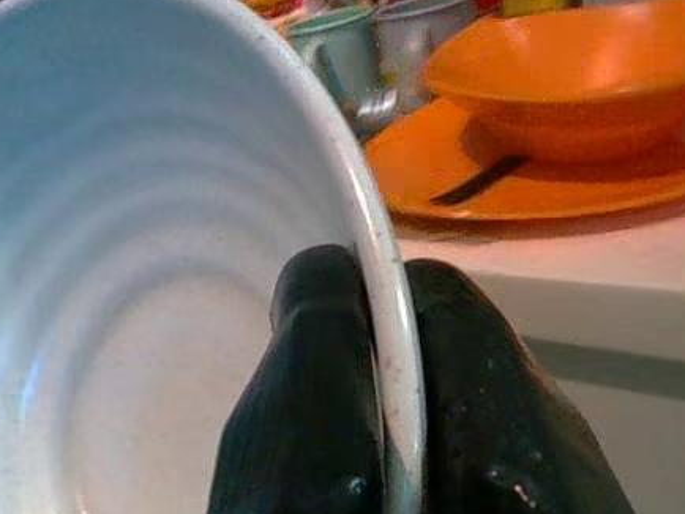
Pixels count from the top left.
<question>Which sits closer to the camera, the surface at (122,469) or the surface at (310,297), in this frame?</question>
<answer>The surface at (310,297), it seems.</answer>
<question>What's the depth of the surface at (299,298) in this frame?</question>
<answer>Somewhere near 7.5 cm.</answer>
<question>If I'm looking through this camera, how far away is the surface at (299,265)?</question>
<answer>It's roughly 8.1 cm from the lens.</answer>
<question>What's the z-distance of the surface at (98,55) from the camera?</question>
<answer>Close to 12.2 cm.</answer>
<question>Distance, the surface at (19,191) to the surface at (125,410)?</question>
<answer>5.6 cm</answer>
